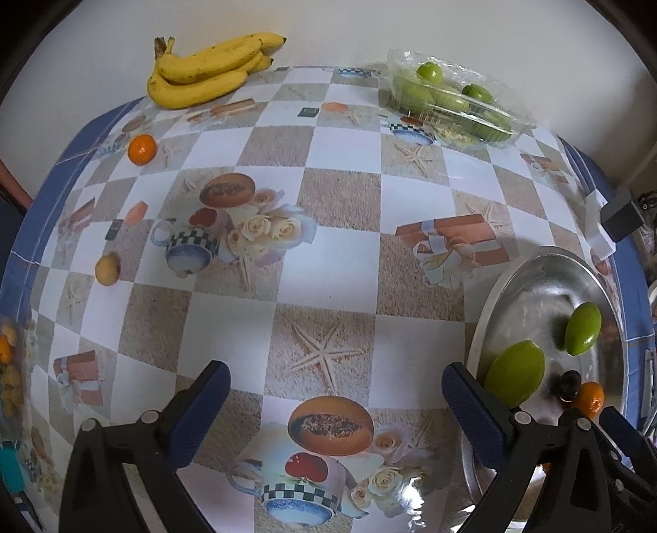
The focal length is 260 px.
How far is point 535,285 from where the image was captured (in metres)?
0.16

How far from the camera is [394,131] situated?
23.7 cm

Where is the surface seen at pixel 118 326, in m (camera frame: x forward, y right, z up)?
(0.155, -0.176, -0.045)

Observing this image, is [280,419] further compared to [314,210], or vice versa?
[314,210]

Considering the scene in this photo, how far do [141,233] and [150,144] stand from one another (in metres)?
0.12

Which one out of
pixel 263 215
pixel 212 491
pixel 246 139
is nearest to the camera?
pixel 212 491

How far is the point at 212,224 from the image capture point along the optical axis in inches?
7.48

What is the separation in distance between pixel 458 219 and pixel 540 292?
100 millimetres

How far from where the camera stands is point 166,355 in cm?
14.8

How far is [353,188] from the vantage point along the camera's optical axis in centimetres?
20.3

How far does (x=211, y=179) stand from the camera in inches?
8.28

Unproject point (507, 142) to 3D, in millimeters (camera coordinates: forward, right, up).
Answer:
(247, 233, 171)

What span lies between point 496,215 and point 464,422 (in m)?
0.19

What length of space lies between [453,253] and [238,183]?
18.9 cm

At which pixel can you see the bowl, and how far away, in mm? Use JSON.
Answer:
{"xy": [533, 270], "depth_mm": 154}

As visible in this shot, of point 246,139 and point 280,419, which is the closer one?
point 280,419

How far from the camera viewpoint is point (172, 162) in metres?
0.22

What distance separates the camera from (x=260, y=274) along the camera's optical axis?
17.4 cm

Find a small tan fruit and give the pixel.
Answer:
[107,268]
